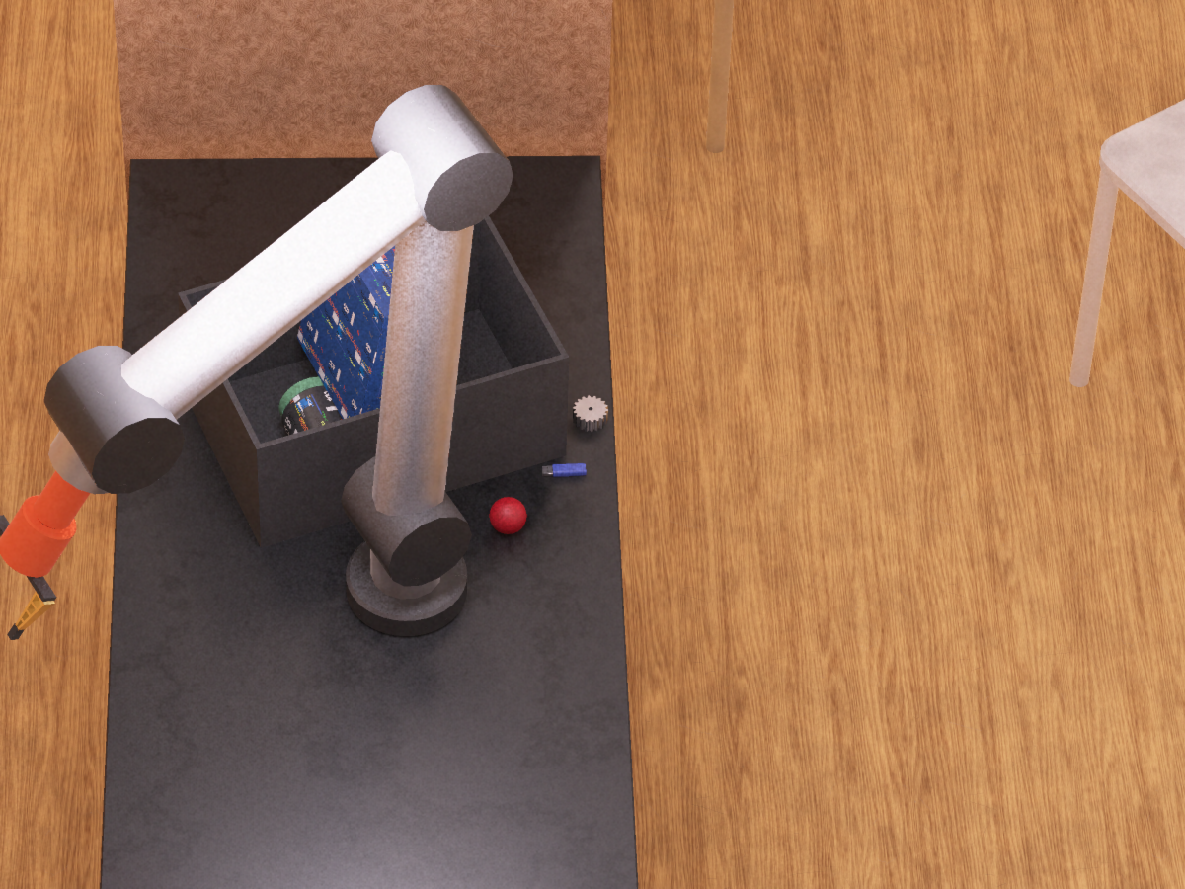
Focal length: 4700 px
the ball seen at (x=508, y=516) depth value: 538 centimetres
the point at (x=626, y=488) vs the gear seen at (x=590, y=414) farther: The point at (x=626, y=488)
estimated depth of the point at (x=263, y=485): 531 centimetres
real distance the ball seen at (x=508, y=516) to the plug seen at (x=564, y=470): 12 centimetres
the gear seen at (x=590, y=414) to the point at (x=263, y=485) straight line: 43 centimetres
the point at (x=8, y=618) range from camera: 641 centimetres
